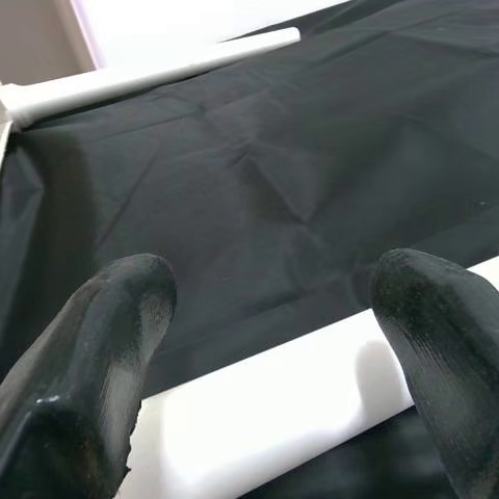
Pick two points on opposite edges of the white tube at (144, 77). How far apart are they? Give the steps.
Physical size ≈ 34.9 cm
Edges: (7, 107), (270, 50)
Apparent size = sqrt((270 - 7)^2 + (107 - 50)^2) = 269 px
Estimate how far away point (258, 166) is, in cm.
30.7
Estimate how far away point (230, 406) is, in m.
0.12
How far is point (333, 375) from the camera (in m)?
0.12
